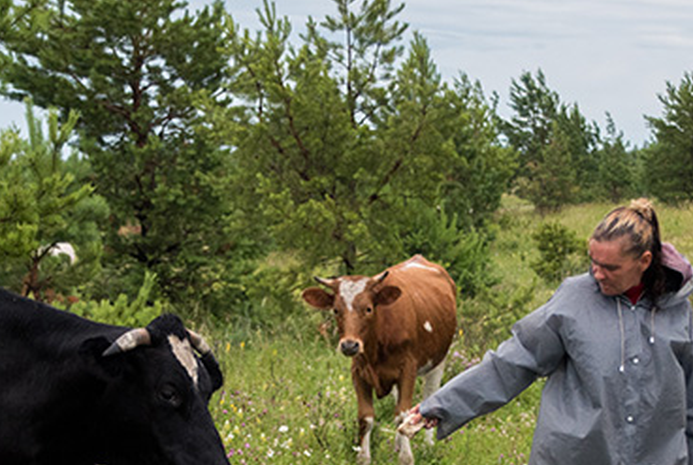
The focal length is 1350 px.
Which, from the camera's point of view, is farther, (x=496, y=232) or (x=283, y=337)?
(x=496, y=232)

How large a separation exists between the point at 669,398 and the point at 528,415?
815cm

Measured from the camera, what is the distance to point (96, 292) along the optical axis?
19.8 metres

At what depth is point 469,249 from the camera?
20.6 m

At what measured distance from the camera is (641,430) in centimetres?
623

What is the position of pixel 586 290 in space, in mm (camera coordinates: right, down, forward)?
(1120, 277, 6379)

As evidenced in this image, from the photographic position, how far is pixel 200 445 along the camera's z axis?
6.89m

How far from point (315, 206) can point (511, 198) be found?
162 feet

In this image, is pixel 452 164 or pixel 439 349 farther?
pixel 452 164

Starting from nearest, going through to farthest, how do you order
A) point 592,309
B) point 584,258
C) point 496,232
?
point 592,309, point 584,258, point 496,232

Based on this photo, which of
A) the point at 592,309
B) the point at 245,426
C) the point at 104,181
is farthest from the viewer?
the point at 104,181

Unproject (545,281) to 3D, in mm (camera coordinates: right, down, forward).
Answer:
(3766, 946, 25902)

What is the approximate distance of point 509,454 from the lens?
41.3 ft

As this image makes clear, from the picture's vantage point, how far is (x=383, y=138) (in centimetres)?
1800

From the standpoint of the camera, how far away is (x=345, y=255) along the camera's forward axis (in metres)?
18.3

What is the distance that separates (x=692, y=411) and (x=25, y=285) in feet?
32.6

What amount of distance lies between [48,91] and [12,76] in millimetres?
826

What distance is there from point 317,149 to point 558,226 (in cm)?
914

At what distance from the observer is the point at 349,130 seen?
17.9 metres

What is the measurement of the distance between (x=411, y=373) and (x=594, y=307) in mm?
7019

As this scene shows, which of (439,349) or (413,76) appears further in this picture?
(413,76)

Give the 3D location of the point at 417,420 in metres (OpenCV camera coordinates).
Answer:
(0.33, 0.87, 6.19)

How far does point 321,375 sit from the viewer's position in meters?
15.8
